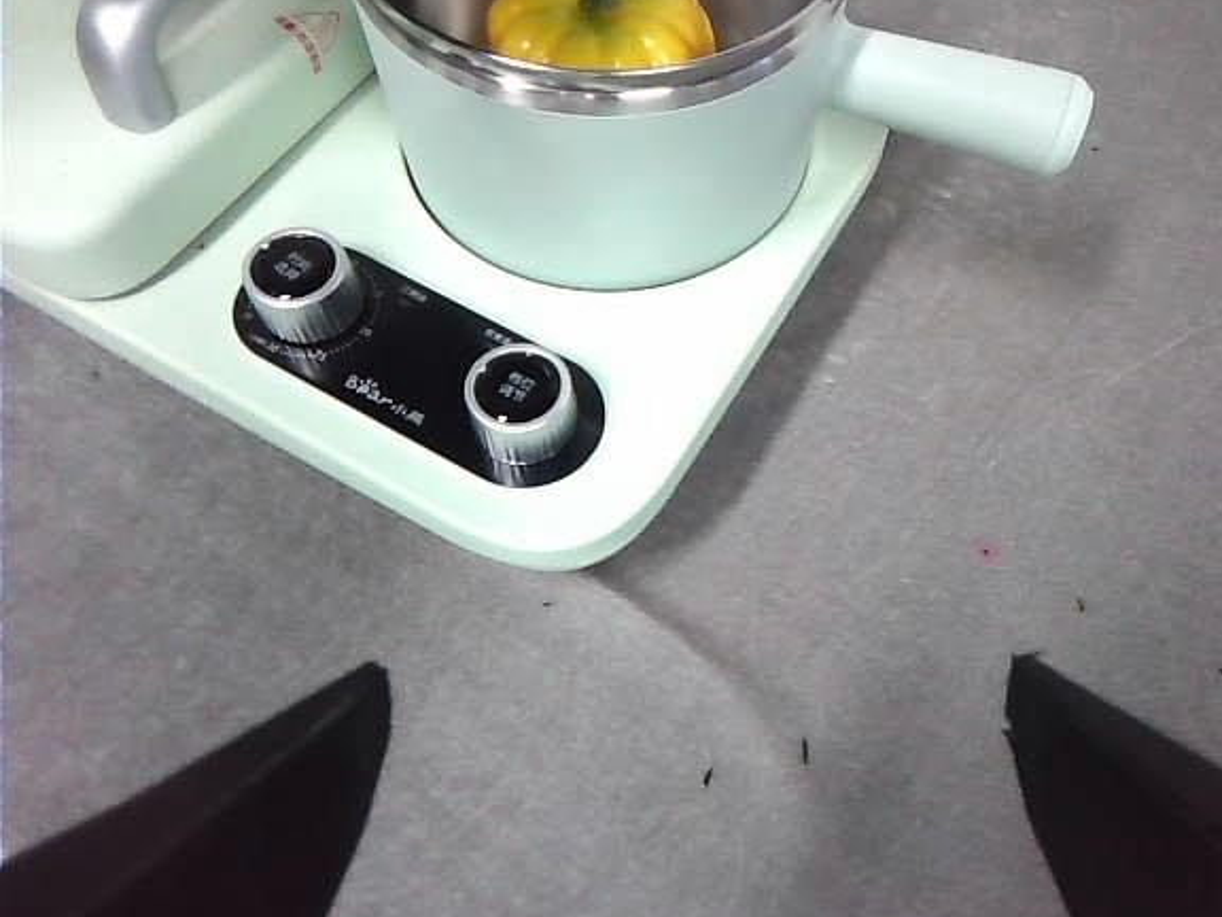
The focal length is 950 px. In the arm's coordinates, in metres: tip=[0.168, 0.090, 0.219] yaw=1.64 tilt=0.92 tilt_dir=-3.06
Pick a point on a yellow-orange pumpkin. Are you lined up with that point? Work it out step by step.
Yellow-orange pumpkin: pixel (601, 9)
Spot straight below the gripper: (700, 898)
Offset right in the picture: about -0.035 m
Offset up in the picture: about 0.258 m
Picture right, in the arm's axes = (cos(yaw), sin(yaw)) = (cos(1.64), sin(1.64)) = (-0.069, 0.998)
Picture up, in the arm's axes = (-sin(yaw), cos(yaw)) = (-0.998, -0.069)
Move = offset right * picture right + offset up * picture up = -0.035 * (-0.069, 0.998) + 0.258 * (-0.998, -0.069) = (-0.255, -0.053) m
Goal = tip + move = (0.168, 0.090) + (-0.255, -0.053) = (-0.087, 0.037) m
Distance to move = sqrt((-0.255)^2 + (-0.053)^2) = 0.260 m
Lined up (within 0.02 m)? 0.260 >= 0.02, so no
